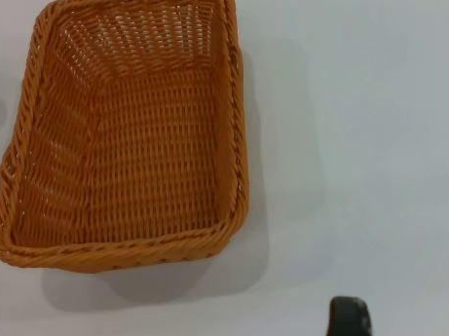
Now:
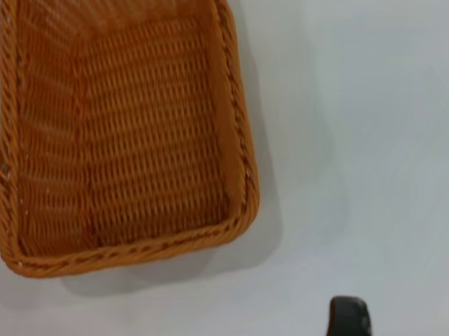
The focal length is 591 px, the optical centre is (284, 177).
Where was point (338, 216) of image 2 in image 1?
[325, 250]
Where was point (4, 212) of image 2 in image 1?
[2, 207]
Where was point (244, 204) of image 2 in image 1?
[233, 211]
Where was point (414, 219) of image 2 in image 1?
[400, 258]
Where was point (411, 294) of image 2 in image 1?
[393, 330]
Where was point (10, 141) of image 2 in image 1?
[20, 147]
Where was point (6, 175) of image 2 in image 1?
[11, 175]
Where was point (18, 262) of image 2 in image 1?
[6, 250]
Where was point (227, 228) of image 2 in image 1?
[214, 231]
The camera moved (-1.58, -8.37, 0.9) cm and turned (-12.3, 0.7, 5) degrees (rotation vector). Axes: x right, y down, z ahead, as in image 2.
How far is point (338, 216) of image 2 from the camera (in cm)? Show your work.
Match in image 1: (325, 250)
Lens distortion: small
Without the rotation = (325, 250) rotated by (12.3, -0.7, -5) degrees = (318, 119)
Shift in y = 119 − 216 = -97 px
Pixels from centre = 119 − 177 = -58 px
Depth = (focal length × move down − pixels from centre × move ahead) ÷ shift = (591 × (-8.37) − (-58) × 0.9) ÷ (-97) = (-4946.67 − (-52.2)) ÷ (-97) = -4894.47 ÷ (-97) = 50.5 cm
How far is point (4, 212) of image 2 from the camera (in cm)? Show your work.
Match in image 1: (2, 207)
Lens distortion: small
Without the rotation = (2, 207) rotated by (12.3, -0.7, -5) degrees = (-11, 105)
Shift in y = 105 − 212 = -107 px
Pixels from centre = 105 − 177 = -72 px
Depth = (focal length × move down − pixels from centre × move ahead) ÷ shift = (591 × (-8.37) − (-72) × 0.9) ÷ (-107) = (-4946.67 − (-64.8)) ÷ (-107) = -4881.87 ÷ (-107) = 45.6 cm
